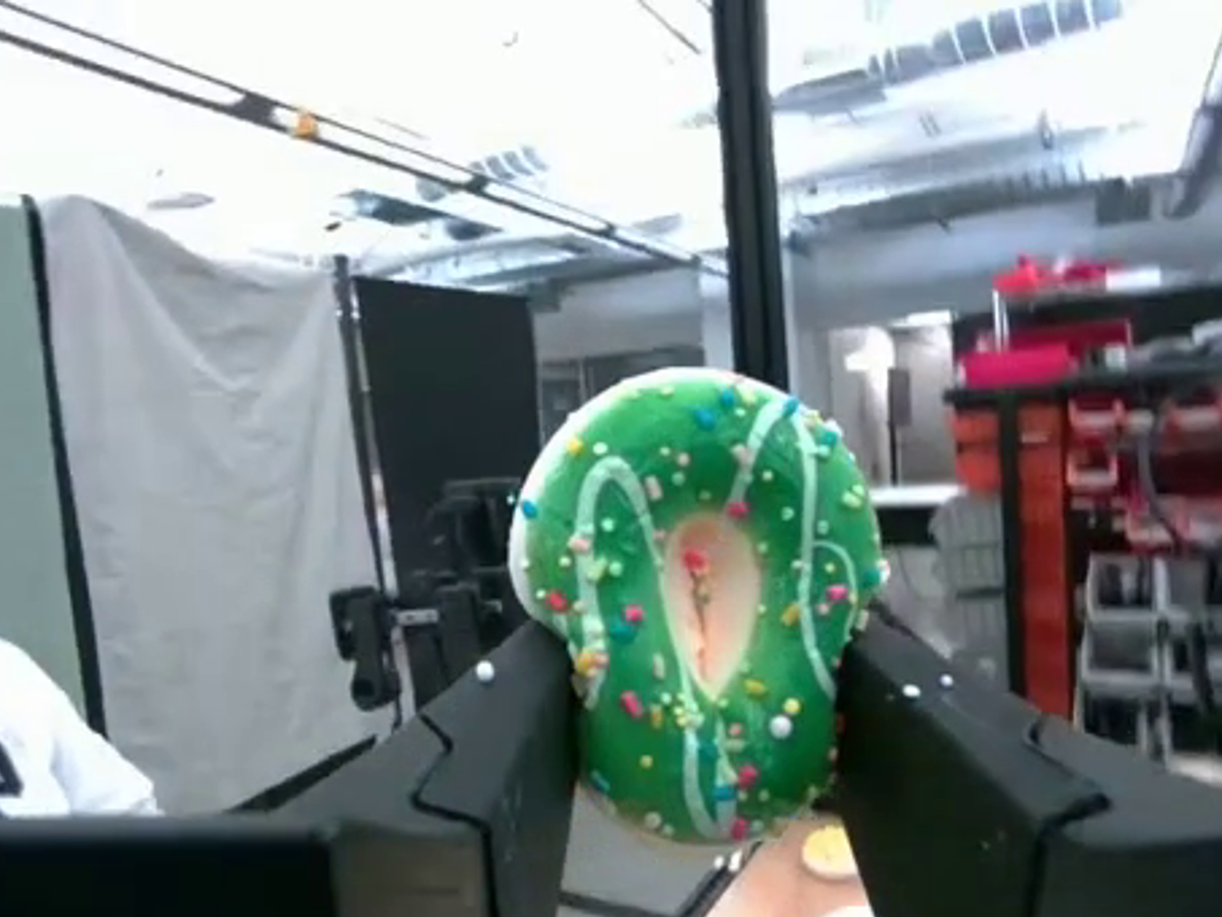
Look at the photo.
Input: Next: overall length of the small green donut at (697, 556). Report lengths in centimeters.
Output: 4.8 centimeters
